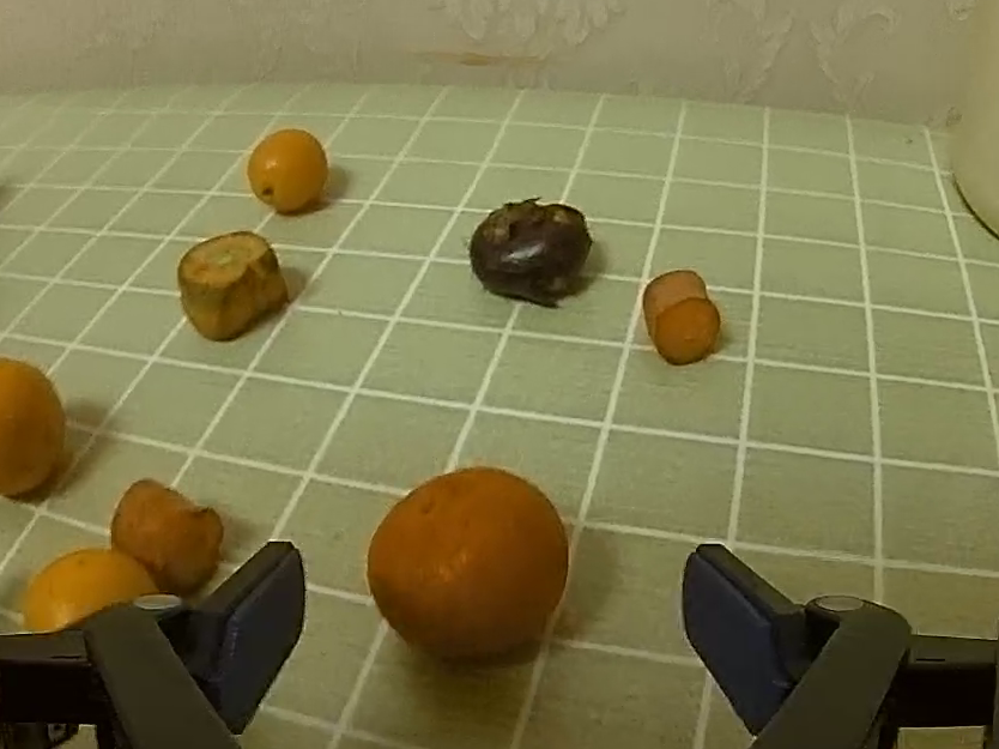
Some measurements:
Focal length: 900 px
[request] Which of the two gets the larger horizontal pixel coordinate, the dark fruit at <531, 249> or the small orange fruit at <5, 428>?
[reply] The dark fruit
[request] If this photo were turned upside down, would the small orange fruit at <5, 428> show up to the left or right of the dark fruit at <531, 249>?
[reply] Right
